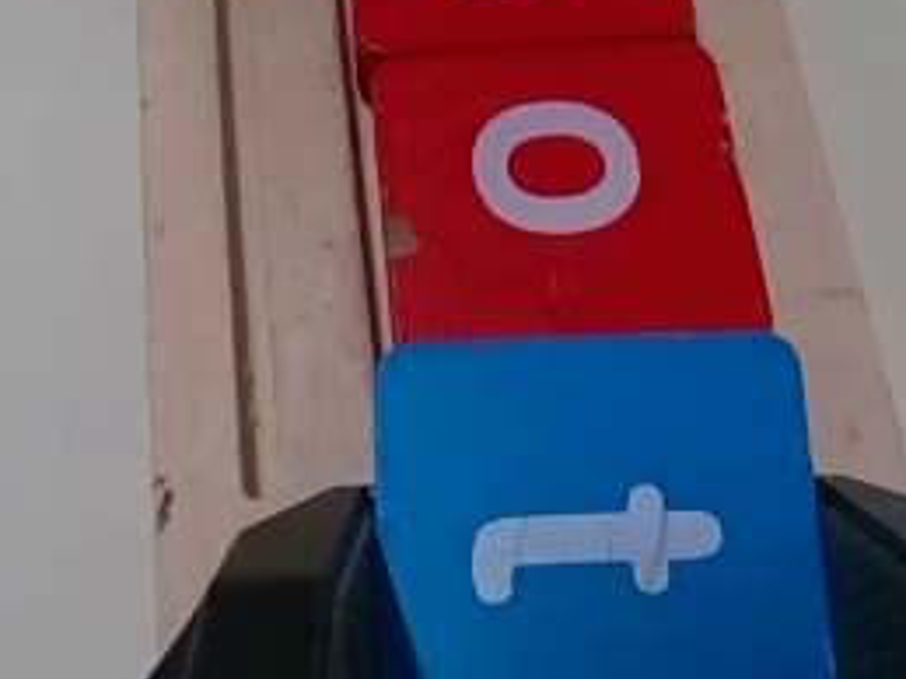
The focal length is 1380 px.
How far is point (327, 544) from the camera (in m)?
0.086
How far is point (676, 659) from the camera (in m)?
0.086
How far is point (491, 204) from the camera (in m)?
0.106
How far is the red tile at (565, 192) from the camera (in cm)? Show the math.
Actual size: about 2.8 cm
Edge pixels: (387, 202), (740, 183)
Size in the image = sqrt((740 - 387)^2 + (202 - 183)^2) = 354 px
Depth = focal length * actual size / size in the image = 1380 * 2.8 / 354 = 10.9 cm
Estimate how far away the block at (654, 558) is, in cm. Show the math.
Actual size: about 2.7 cm
Edge pixels: (388, 565), (819, 554)
Size in the image = sqrt((819 - 388)^2 + (565 - 554)^2) = 431 px
Depth = focal length * actual size / size in the image = 1380 * 2.7 / 431 = 8.6 cm
